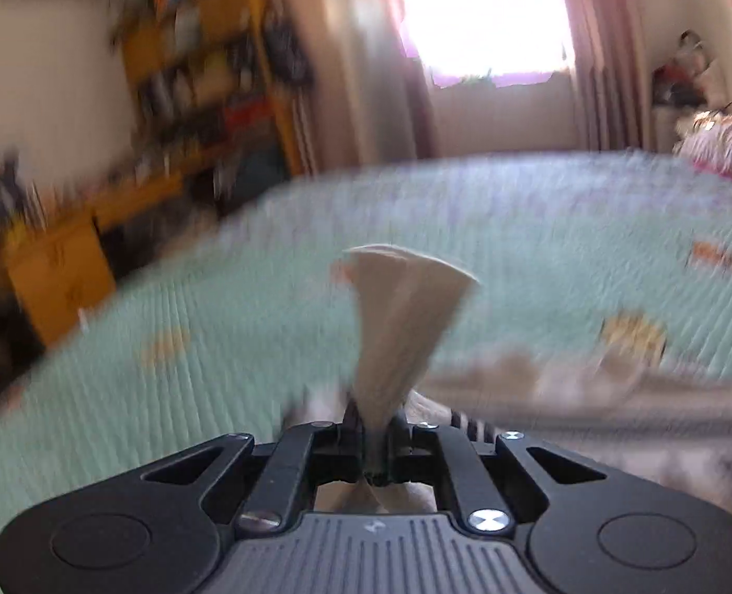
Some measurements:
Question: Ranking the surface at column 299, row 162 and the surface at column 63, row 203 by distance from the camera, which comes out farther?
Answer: The surface at column 299, row 162.

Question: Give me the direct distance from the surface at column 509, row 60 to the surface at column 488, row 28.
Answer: Approximately 26 centimeters.

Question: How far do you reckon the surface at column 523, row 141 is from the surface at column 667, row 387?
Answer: Approximately 223 centimeters.

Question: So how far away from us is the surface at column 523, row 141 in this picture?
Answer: Approximately 211 centimeters.

